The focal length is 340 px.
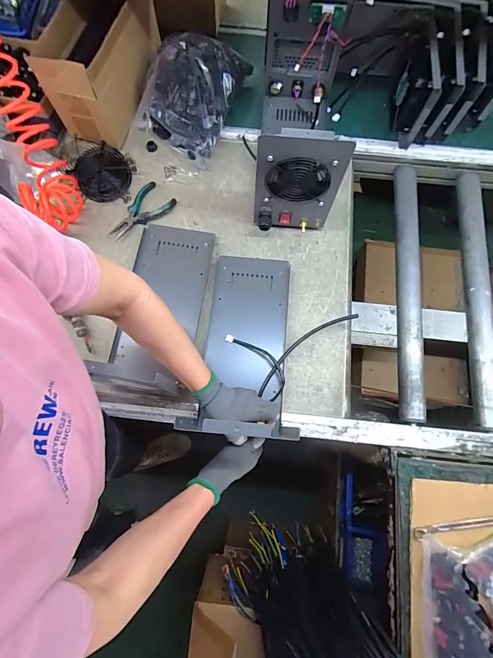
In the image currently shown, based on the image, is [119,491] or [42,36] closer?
[42,36]

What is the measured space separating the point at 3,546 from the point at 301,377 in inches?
20.61

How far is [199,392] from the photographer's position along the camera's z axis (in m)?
0.55

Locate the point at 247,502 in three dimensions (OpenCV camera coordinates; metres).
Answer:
(0.003, 0.654, 1.275)

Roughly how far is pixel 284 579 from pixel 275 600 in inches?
2.23

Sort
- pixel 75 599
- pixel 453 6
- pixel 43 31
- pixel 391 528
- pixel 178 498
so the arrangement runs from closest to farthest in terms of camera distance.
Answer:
pixel 75 599
pixel 178 498
pixel 391 528
pixel 453 6
pixel 43 31

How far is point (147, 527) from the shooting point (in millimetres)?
440

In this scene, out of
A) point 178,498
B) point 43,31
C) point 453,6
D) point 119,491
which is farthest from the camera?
point 119,491

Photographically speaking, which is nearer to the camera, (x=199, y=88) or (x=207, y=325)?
(x=207, y=325)

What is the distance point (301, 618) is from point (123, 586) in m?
0.44

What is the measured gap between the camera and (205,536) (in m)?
1.17

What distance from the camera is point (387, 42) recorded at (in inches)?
30.66

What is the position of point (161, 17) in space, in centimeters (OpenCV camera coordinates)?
(-24.9, -91.2, 98.9)

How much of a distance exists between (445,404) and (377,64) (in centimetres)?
98.6

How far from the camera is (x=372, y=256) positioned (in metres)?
1.24

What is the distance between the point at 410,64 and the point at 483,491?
0.89m

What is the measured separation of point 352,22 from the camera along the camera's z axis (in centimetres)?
80.6

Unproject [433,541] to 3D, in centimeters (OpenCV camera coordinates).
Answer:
(30.1, 34.3, 54.4)

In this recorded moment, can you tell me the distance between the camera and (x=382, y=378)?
3.592 ft

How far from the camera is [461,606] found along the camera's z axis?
0.53m

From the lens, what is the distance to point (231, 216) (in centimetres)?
76.1

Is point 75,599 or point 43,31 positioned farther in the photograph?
point 43,31

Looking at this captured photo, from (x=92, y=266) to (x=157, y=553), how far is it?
1.144 feet
